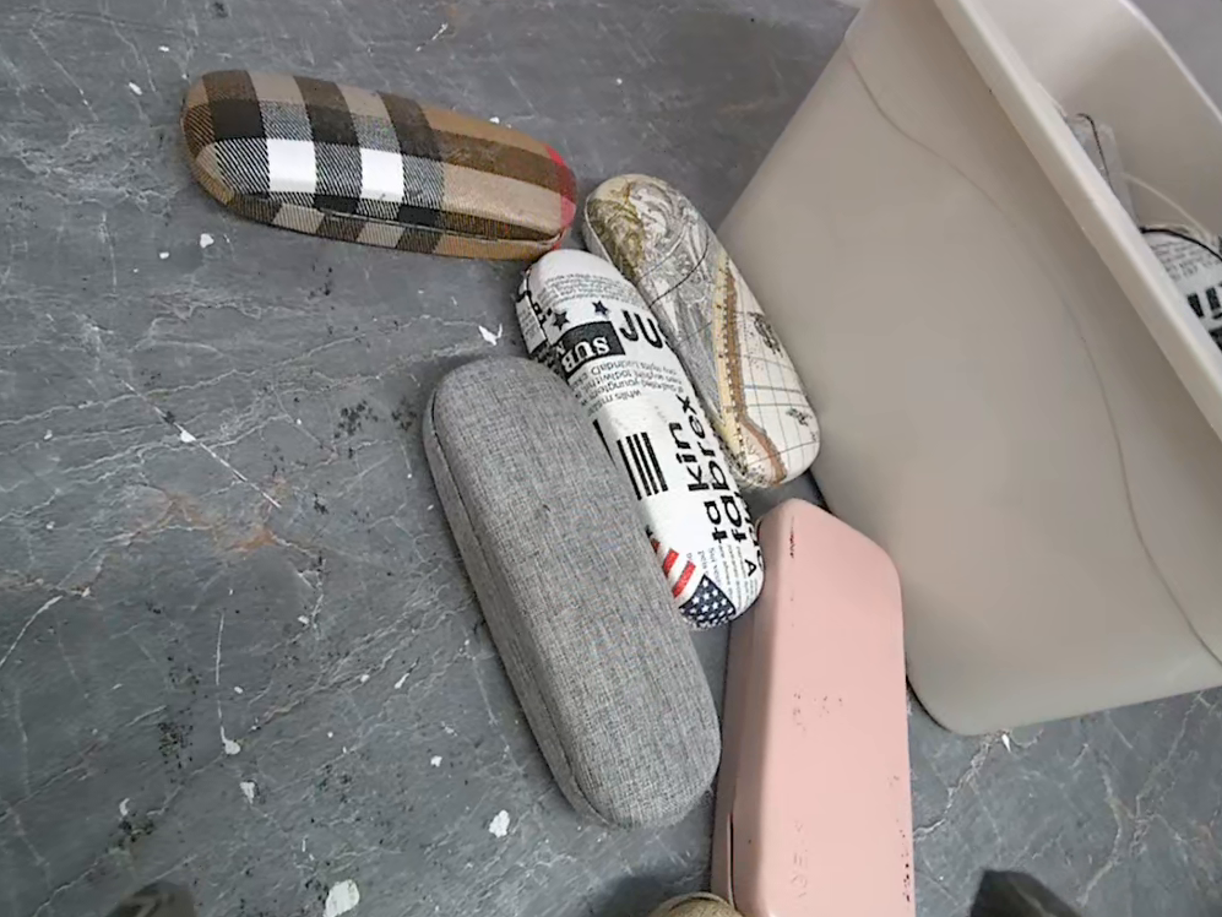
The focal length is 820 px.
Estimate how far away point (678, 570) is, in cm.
30.1
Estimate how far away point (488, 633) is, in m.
0.287
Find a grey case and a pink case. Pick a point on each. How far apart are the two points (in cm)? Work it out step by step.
Grey case: pixel (595, 644), depth ~ 26.4 cm
Pink case: pixel (815, 873), depth ~ 27.2 cm
Difference in the image plane ~ 10.3 cm
Depth difference = 27.2 - 26.4 = 0.8 cm
Distance = sqrt(difference in the image plane**2 + depth difference**2) = sqrt(10.3**2 + 0.8**2) = 10.3 cm
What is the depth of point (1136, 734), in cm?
44.4
